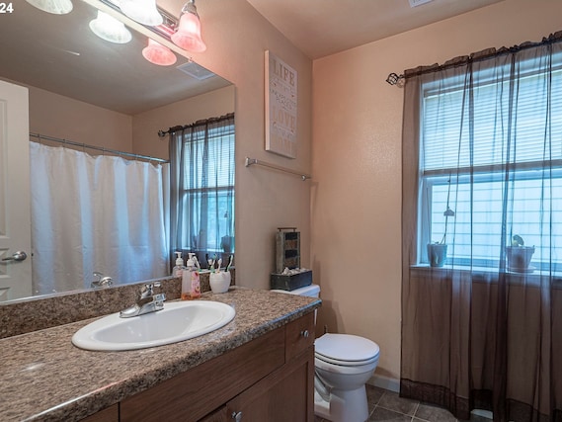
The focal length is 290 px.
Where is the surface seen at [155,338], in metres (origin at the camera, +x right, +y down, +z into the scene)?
(-0.46, 0.47, 1.08)

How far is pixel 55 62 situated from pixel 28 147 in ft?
1.07

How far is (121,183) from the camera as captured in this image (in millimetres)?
1226

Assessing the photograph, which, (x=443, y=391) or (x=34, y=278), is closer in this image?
(x=34, y=278)

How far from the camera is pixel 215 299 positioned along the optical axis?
135 cm

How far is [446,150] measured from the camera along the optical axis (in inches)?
75.5

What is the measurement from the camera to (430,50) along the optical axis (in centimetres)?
201

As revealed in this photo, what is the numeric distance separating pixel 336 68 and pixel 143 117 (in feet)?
5.54

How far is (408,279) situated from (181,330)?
151 centimetres

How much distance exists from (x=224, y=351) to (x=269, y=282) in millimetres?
1119

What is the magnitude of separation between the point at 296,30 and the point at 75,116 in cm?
164

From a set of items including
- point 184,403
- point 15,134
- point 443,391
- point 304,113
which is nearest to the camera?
point 184,403

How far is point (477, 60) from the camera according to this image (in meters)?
1.81

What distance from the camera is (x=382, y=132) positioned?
216 cm

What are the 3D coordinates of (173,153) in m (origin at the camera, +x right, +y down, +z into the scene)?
(-0.52, -0.28, 1.44)

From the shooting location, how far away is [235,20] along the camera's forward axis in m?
1.74

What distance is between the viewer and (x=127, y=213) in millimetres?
1243

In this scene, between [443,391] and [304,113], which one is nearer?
[443,391]

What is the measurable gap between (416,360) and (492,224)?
3.33 feet

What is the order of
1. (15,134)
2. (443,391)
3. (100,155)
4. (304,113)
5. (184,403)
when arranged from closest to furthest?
1. (184,403)
2. (15,134)
3. (100,155)
4. (443,391)
5. (304,113)

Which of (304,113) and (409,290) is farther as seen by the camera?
(304,113)

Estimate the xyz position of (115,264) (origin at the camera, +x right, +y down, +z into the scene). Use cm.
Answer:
(-66, 21, 118)

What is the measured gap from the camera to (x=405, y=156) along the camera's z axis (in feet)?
6.63
